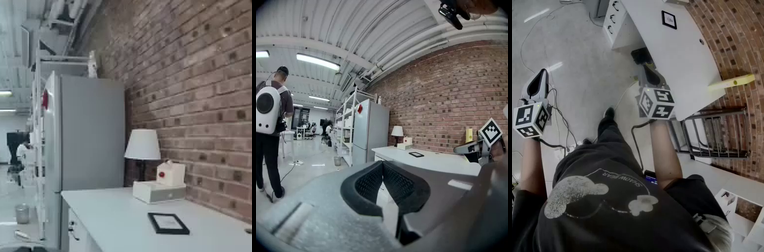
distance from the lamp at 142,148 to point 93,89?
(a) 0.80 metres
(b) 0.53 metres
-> (b) 0.53 metres
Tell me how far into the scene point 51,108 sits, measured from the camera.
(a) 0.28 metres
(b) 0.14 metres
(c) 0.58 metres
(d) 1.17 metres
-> (d) 1.17 metres
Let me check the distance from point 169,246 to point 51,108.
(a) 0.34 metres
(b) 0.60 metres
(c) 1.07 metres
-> (c) 1.07 metres
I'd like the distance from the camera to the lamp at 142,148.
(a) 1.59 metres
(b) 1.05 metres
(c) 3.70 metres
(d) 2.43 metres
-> (b) 1.05 metres
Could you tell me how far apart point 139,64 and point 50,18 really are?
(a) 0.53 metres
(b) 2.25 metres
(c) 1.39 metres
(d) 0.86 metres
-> (c) 1.39 metres
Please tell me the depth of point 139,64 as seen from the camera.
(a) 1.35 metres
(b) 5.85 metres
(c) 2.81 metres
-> (a) 1.35 metres
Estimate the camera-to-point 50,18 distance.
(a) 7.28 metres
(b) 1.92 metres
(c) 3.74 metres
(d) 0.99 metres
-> (b) 1.92 metres
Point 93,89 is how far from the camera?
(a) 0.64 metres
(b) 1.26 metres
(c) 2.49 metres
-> (b) 1.26 metres
